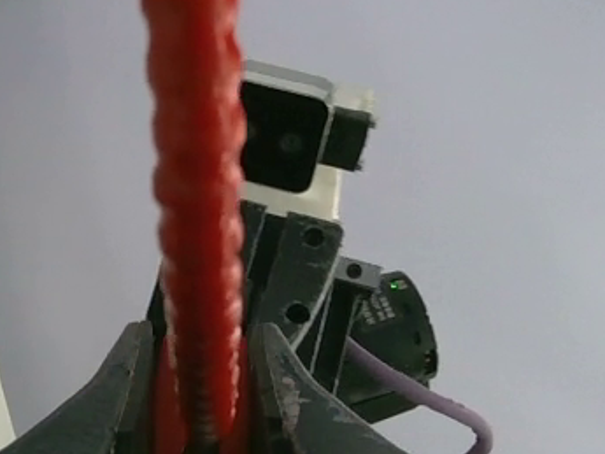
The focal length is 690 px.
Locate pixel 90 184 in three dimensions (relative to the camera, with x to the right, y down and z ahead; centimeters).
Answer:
(-26.0, -5.1, 81.6)

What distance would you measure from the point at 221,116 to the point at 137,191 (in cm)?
76.1

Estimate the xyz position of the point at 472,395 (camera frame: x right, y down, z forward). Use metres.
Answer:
(0.203, 0.204, 0.851)

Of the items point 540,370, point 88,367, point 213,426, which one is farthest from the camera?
point 540,370

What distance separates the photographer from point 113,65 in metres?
0.84

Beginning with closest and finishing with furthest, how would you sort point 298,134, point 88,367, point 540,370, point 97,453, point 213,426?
1. point 97,453
2. point 213,426
3. point 298,134
4. point 88,367
5. point 540,370

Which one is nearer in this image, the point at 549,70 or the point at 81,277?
the point at 81,277

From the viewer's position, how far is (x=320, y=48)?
880 millimetres

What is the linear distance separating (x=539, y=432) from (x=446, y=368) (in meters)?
0.13

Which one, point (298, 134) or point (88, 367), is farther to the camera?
point (88, 367)

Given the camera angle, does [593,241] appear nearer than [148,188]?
No

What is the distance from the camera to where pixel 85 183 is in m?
0.81

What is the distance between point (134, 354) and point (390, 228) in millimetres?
756

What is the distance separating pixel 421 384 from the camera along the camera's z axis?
0.33 m

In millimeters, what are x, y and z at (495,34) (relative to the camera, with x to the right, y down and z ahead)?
(242, -245, 913)

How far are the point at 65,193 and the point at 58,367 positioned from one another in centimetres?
21.0

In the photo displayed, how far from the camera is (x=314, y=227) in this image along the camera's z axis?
244 mm

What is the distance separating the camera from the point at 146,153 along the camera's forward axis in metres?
0.83

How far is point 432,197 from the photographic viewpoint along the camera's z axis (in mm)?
874

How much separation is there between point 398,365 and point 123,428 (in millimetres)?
247

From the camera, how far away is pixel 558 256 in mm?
886

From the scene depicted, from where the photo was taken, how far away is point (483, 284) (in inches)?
34.20

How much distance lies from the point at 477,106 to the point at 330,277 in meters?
0.71
